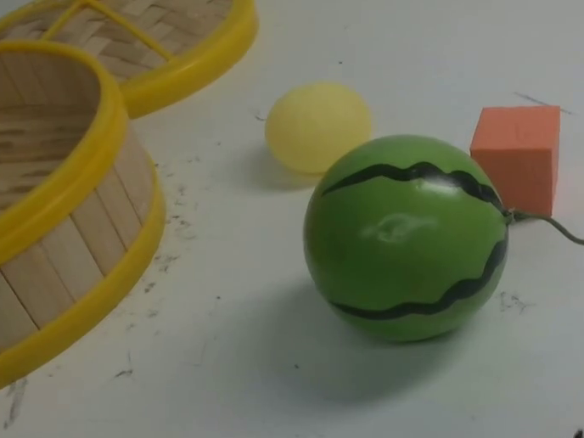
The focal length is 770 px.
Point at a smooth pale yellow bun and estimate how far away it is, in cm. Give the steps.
Position in the image: (321, 118)
Edge pixels: (274, 155), (357, 94)
Span in pixels = sqrt((357 - 274)^2 + (155 - 94)^2) = 103 px
Real span: about 5.2 cm
Distance = focal length * real span / span in pixels = 770 * 5.2 / 103 = 38.9 cm
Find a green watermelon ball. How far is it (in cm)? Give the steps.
Position in the image: (404, 218)
Edge pixels: (333, 165), (477, 309)
Span in pixels = sqrt((477 - 333)^2 + (309 - 165)^2) = 204 px
Real span: about 7.3 cm
Distance = focal length * real span / span in pixels = 770 * 7.3 / 204 = 27.6 cm
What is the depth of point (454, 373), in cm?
28.9
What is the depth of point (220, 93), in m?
0.486
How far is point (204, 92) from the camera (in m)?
0.491
